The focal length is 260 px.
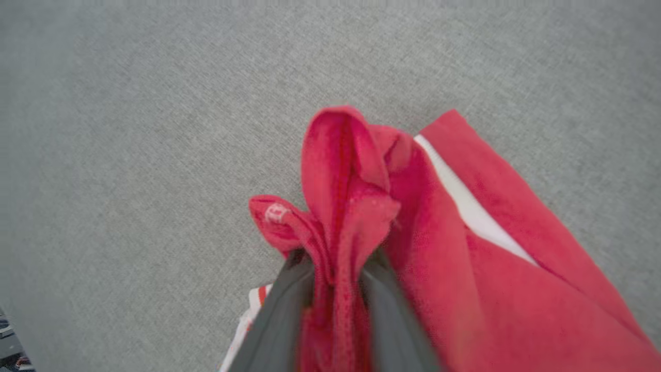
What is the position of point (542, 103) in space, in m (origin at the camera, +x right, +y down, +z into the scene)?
(0.108, -0.042, 0.126)

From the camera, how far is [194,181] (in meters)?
0.14

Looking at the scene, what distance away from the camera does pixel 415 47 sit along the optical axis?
14.0 centimetres

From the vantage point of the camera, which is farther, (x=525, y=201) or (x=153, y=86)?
(x=153, y=86)

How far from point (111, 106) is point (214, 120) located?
7.4cm

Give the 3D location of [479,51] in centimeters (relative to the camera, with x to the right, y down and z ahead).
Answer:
(8.2, -7.3, 13.7)

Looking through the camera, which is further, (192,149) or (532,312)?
(192,149)

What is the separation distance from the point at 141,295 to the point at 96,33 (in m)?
0.18

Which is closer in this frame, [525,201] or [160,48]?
[525,201]

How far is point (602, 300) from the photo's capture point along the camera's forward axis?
99 millimetres

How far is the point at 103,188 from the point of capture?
0.15 meters

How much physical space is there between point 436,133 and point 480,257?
0.195 feet

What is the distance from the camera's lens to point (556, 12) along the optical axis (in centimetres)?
14.2

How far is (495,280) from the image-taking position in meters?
0.11

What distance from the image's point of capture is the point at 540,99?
0.13m

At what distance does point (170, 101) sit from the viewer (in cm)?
14.9

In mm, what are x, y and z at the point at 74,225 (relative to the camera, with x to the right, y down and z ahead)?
(-153, 24, 149)

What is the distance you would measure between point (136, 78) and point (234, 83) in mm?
68

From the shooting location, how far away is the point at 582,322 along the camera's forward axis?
98mm

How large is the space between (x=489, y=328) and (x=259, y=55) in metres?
0.18

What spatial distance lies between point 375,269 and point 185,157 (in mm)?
121
